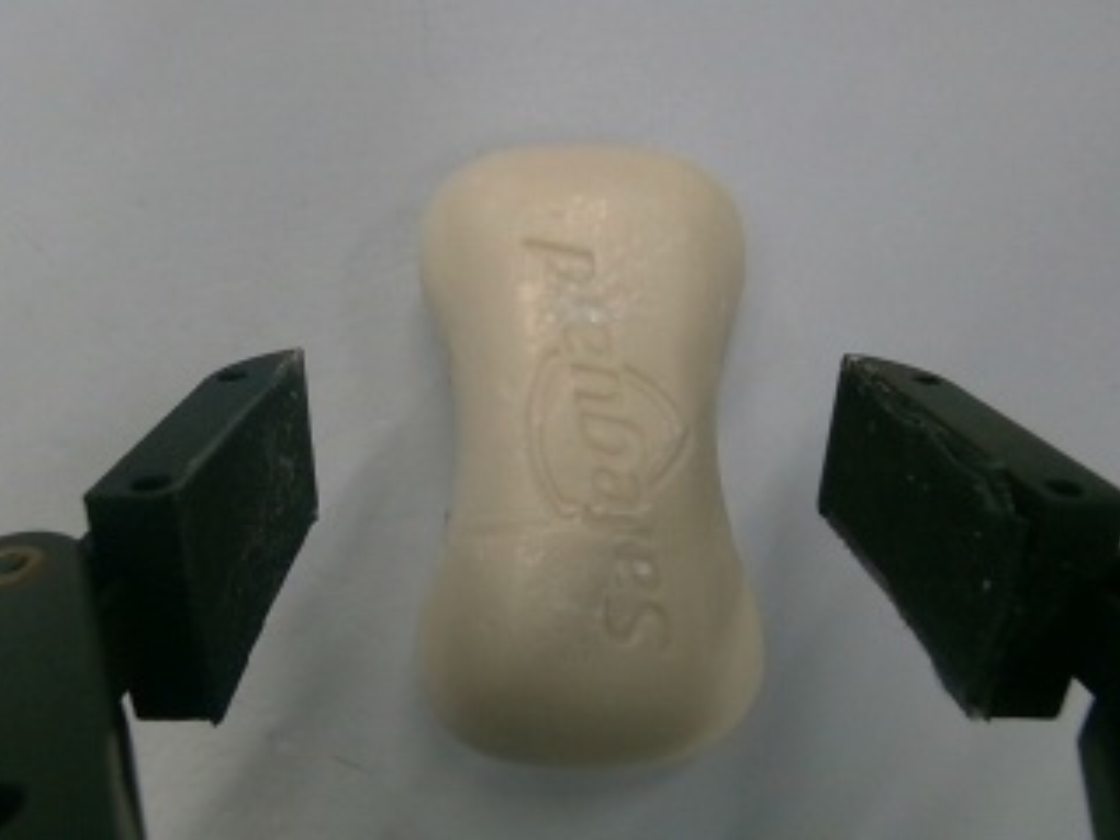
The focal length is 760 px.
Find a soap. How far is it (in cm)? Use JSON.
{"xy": [589, 638], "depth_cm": 10.2}
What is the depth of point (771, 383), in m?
0.139
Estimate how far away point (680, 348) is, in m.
0.108
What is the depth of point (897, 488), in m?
0.091
